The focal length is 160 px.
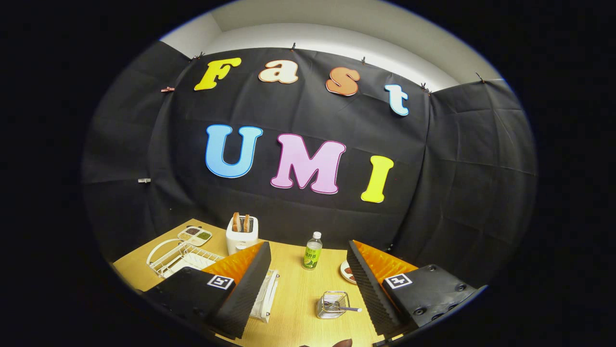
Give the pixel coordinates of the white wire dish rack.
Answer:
(180, 258)

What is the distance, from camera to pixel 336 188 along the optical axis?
0.80m

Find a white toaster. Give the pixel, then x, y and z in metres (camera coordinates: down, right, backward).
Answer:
(242, 235), at (0.224, -0.246, -0.484)

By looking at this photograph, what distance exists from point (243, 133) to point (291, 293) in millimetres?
825

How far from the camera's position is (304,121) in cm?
74.1

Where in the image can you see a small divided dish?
(195,235)

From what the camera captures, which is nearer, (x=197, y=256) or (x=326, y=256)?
(x=197, y=256)

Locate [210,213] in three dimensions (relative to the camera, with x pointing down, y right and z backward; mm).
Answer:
(220, -581, -740)

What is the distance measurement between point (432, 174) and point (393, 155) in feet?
1.10

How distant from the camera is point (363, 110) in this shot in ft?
2.54

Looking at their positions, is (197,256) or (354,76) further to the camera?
(354,76)

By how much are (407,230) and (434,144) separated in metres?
0.70

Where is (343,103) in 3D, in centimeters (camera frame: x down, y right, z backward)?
(-47.3, 16.8, -75.5)

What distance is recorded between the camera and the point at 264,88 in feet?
2.27

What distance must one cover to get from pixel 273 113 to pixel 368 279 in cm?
82.4

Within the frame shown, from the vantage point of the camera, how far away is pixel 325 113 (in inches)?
29.48

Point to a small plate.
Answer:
(347, 273)

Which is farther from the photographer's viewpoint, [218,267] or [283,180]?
[283,180]

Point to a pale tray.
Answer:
(267, 294)

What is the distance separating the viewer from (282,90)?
706 millimetres

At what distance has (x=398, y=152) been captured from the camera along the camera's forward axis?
82.9cm

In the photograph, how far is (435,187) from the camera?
2.561 ft

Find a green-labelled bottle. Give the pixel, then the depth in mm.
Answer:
(312,250), 521 mm
